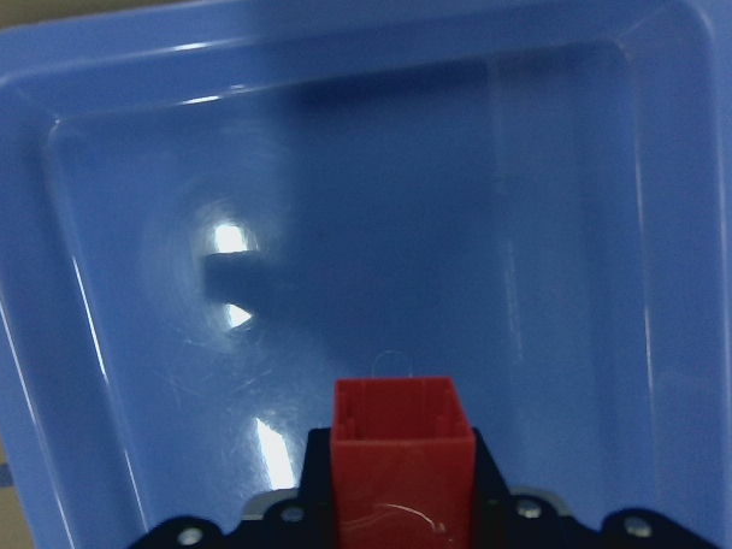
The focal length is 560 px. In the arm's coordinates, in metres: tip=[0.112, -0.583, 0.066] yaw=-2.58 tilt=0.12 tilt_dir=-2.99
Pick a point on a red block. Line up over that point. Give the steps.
Red block: pixel (403, 459)
Spot straight below the gripper: (362, 376)
Offset right in the image ≈ -0.004 m
Offset up in the image ≈ 0.019 m (measured parallel to the ground, though from here the point appears below the landing spot)
Image right, in the arm's axes = (cos(yaw), sin(yaw)) = (cos(-2.58), sin(-2.58)) = (-0.846, -0.533)
Image up, in the arm's axes = (-sin(yaw), cos(yaw)) = (0.533, -0.846)
Move = offset right · image right + offset up · image up = -0.004 · (-0.846, -0.533) + 0.019 · (0.533, -0.846) = (0.014, -0.014) m
Goal = tip + move = (0.112, -0.583) + (0.014, -0.014) = (0.126, -0.597) m
Distance to move = √(0.014² + (-0.014)²) = 0.01980 m
Lined up before the move (within 0.02 m)? 0.01980 < 0.02, so yes
